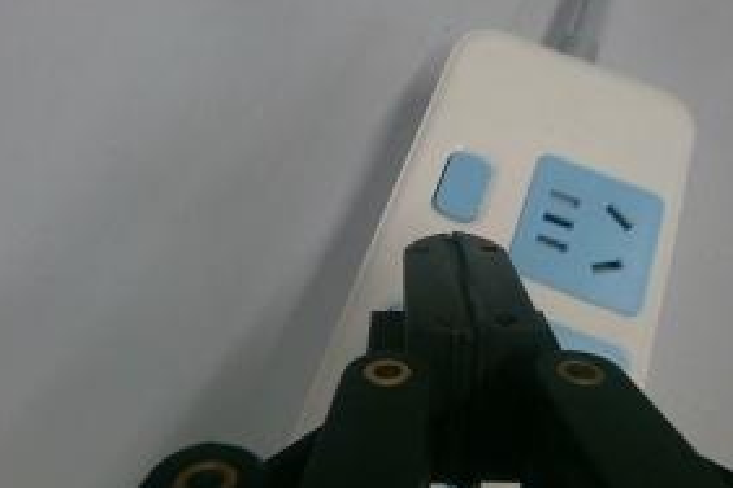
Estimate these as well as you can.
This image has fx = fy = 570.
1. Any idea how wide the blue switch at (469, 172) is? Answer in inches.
The blue switch at (469, 172): about 0.4 inches.
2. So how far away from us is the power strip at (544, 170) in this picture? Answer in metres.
Roughly 0.144 metres from the viewpoint.
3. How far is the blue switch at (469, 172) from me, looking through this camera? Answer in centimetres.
14.3 centimetres, roughly.
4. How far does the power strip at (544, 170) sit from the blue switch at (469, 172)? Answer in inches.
Close to 0.8 inches.
